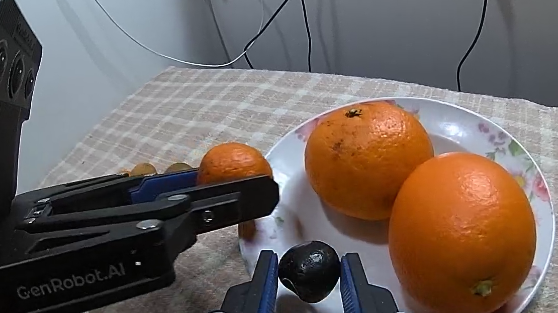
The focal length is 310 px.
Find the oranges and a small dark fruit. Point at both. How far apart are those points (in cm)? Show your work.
Oranges: at (368, 158), depth ≈ 14.6 cm
Small dark fruit: at (309, 272), depth ≈ 11.4 cm
Gap across the image ≈ 5.4 cm
Depth gap = 14.6 − 11.4 = 3.2 cm
Distance = √(gap across the image² + depth gap²) = √(5.4² + 3.2²) = 6.3 cm
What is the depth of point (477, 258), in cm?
8.8
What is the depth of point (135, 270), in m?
0.069
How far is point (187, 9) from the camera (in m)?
0.490
